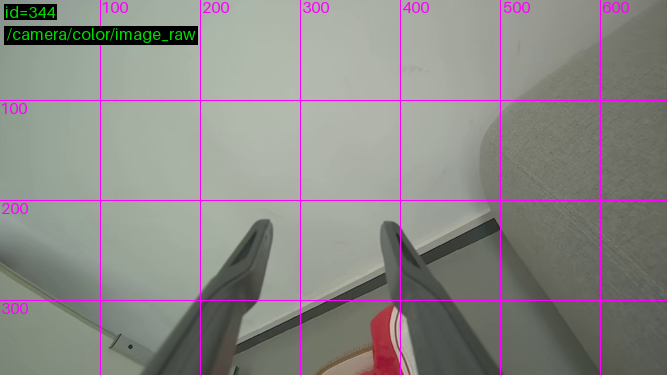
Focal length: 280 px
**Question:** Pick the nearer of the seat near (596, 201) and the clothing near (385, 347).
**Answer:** The seat

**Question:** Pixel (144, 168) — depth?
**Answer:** 24.7 in

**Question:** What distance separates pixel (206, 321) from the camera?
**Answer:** 2.5 in

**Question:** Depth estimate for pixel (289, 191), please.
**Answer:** 25.2 in

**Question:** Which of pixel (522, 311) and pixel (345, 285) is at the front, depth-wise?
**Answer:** Pixel (522, 311)

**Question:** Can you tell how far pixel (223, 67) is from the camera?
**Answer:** 20.4 in

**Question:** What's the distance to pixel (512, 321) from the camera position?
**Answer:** 19.4 in

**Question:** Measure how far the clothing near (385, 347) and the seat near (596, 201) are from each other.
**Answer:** 14.2 in

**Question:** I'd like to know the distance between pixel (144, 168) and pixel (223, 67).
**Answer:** 12.3 in

